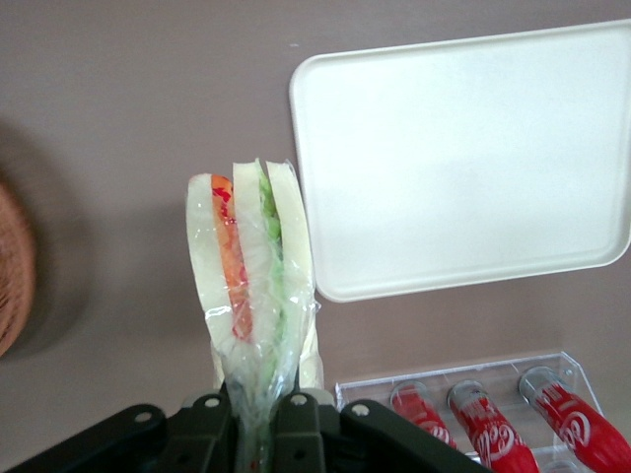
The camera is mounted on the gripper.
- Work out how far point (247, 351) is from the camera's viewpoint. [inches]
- ~5.1 in
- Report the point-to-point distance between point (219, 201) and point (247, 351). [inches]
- ~2.4 in
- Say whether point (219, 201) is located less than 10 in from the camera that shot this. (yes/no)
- yes
